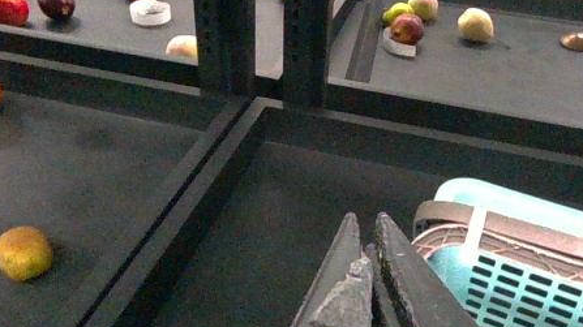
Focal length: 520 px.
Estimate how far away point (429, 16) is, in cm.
142.0
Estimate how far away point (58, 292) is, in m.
0.60
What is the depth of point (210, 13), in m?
0.82
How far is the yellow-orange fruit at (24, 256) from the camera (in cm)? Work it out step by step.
Physical span: about 6.9 cm
Edges: (10, 228), (35, 277)
Span in the image = sqrt((35 - 10)^2 + (277 - 228)^2) = 55 px
Distance from the camera = focal length * physical span / span in the image = 520 * 6.9 / 55 = 65.2 cm
